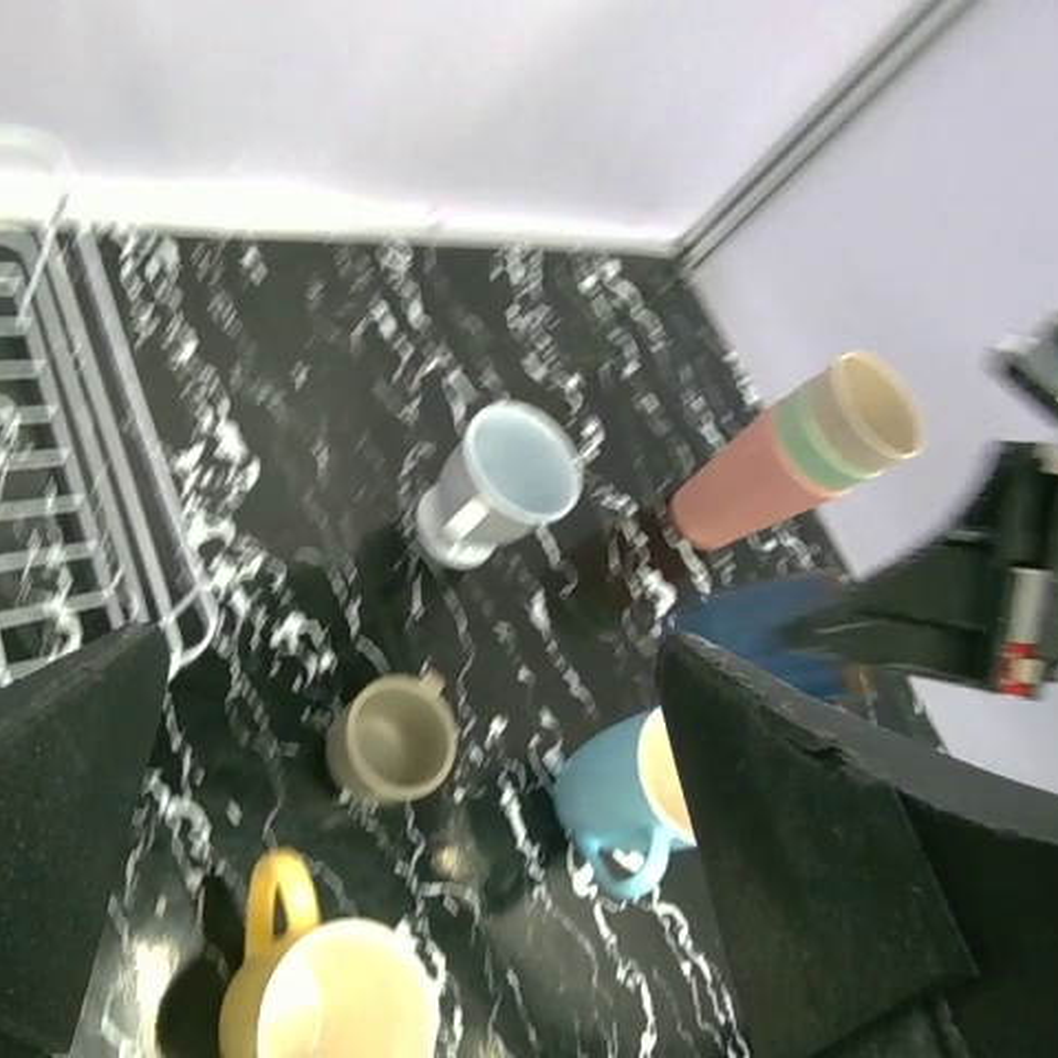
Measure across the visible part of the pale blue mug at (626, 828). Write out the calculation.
Real size ≈ 9.6 cm
Edge pixels: (601, 733), (643, 892)
Size in pixels = √((643 - 601)² + (892 - 733)²) = 164 px
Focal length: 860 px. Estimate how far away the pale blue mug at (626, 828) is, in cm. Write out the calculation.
Depth = focal length · real size / size in pixels = 860 · 9.6 / 164 = 50.3 cm
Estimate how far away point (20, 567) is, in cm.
47.7
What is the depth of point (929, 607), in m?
0.363
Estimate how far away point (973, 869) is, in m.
0.065
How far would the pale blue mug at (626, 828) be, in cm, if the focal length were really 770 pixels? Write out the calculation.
Depth = focal length · real size / size in pixels = 770 · 9.6 / 164 = 45.1 cm
